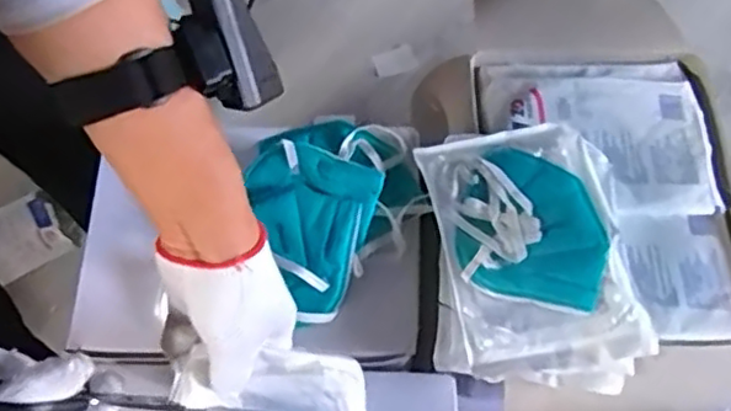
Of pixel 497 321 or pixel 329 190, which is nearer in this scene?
pixel 497 321

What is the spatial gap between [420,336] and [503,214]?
0.356ft

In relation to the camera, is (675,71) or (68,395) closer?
(68,395)

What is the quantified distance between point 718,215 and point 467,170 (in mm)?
203

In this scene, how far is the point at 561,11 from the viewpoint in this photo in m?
0.71

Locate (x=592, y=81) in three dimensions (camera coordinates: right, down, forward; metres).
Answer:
(0.192, -0.105, 0.624)

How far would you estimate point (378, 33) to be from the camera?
4.556 ft

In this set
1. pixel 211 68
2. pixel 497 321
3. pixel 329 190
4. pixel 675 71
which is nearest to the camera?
pixel 211 68

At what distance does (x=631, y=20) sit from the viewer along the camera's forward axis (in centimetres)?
64.8

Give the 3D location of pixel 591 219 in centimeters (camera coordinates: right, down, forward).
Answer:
(16.3, 1.0, 53.3)

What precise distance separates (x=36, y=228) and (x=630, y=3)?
3.115 ft

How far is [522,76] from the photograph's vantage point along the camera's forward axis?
0.64 meters

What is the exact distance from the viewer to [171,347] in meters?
0.44

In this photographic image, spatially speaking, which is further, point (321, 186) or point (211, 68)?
point (321, 186)

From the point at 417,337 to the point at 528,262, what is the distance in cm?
9.8

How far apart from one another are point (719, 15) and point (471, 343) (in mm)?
1074

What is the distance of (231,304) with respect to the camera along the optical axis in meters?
0.40

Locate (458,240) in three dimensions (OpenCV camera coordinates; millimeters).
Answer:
(68, 26, 539)

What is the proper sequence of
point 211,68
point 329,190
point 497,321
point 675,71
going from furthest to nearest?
1. point 675,71
2. point 329,190
3. point 497,321
4. point 211,68

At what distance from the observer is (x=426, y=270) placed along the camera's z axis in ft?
1.81

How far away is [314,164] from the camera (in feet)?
1.87

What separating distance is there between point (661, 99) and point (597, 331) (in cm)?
22.9

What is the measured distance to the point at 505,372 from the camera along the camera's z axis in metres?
0.50
